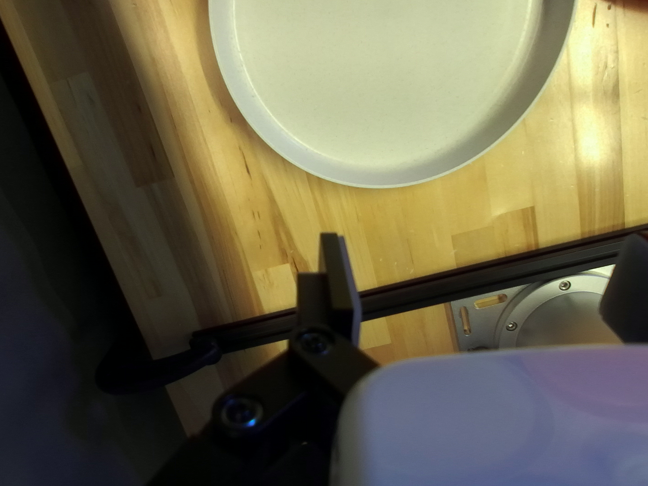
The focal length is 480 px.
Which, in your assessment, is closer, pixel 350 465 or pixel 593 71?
pixel 350 465

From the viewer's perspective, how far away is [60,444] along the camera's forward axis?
16.06 inches

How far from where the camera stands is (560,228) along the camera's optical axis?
42.0 cm

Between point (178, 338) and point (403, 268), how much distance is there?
0.217m

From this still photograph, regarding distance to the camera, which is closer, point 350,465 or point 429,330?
point 350,465

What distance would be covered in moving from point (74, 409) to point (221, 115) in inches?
12.29

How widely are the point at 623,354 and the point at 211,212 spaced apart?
1.150 feet

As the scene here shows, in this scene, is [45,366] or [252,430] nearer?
[252,430]

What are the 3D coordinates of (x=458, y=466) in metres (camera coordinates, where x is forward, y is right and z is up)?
(0.064, 0.018, -0.029)

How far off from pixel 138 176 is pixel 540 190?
1.078ft

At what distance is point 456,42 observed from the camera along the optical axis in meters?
0.363

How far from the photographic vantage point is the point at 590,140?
395 mm

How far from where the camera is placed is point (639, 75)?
0.381 meters

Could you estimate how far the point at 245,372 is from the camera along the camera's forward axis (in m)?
0.454

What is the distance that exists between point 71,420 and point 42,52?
12.74 inches

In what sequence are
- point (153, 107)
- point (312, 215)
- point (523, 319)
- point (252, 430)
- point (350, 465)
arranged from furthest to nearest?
1. point (523, 319)
2. point (312, 215)
3. point (153, 107)
4. point (252, 430)
5. point (350, 465)

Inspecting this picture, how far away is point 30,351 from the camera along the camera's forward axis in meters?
0.411

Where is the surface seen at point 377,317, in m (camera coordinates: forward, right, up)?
(0.436, 0.047, -0.067)

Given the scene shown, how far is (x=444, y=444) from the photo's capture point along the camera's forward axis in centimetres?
6.7

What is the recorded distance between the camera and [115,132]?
1.220ft

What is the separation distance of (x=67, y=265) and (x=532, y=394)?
20.37 inches

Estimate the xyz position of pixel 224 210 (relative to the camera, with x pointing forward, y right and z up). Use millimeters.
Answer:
(399, -84, 28)

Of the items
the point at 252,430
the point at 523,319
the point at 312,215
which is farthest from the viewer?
the point at 523,319
